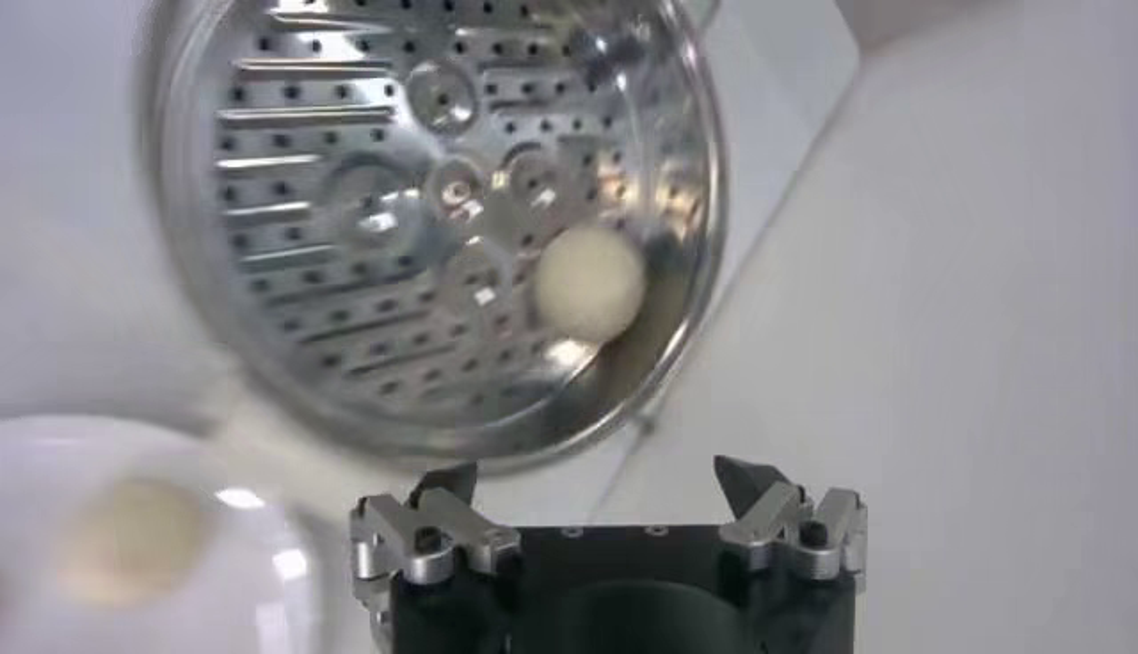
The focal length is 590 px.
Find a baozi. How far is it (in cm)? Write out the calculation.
Pixel: (587, 287)
Edges: (572, 336), (608, 229)
Size in pixels = sqrt((608 - 572)^2 + (336 - 229)^2) = 113 px
Actual size ≈ 7.4 cm
Depth = focal length * actual size / size in pixels = 590 * 7.4 / 113 = 38.6 cm
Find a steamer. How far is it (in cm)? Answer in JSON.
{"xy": [269, 109], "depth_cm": 29.0}
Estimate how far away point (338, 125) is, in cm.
30.7
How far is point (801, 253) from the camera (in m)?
0.640
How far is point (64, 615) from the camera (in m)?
0.377
